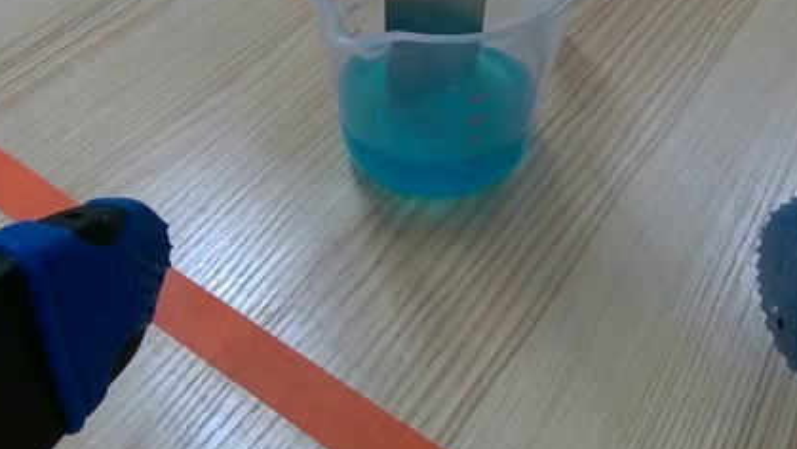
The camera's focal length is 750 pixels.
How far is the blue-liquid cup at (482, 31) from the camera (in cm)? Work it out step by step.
True span ≈ 7.7 cm
Opposite edges: (330, 60), (566, 16)
Span in the image = sqrt((566 - 330)^2 + (60 - 16)^2) = 240 px
Depth = focal length * true span / span in the image = 750 * 7.7 / 240 = 24.1 cm
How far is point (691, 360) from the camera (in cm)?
24.0
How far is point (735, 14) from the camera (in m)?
0.35
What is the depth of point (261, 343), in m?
0.24
